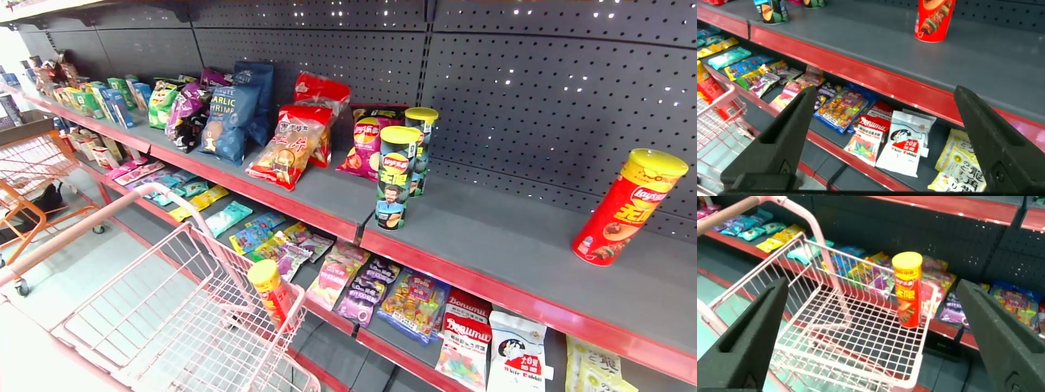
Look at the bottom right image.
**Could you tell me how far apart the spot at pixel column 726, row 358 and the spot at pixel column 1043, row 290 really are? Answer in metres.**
It comes to 1.027 metres.

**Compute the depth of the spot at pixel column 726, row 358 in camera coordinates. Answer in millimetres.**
Roughly 73 millimetres from the viewpoint.

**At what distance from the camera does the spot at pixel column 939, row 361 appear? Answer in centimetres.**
108.4 centimetres.

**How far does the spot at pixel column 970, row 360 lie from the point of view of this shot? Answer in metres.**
1.089 metres, roughly.

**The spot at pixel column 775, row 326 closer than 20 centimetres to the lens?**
yes

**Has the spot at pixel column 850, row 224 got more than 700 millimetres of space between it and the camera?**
yes

